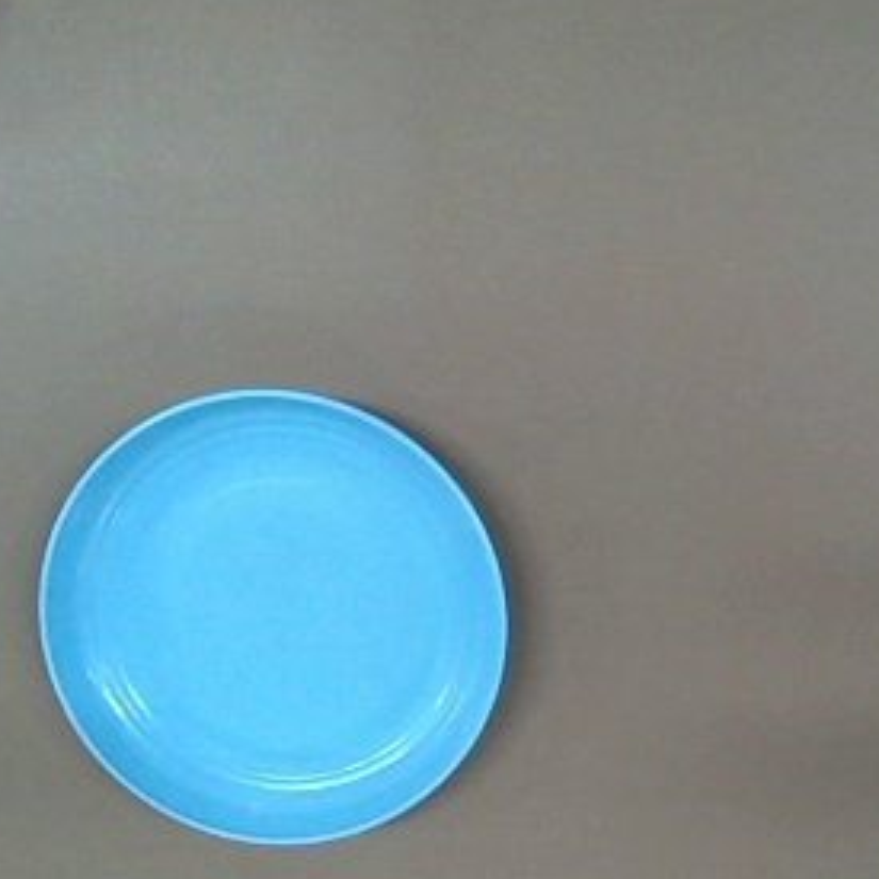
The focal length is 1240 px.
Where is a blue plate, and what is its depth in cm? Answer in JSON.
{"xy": [276, 592], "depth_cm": 54.0}
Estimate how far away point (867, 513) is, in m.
0.537
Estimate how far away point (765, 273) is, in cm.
51.8
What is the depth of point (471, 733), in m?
0.534
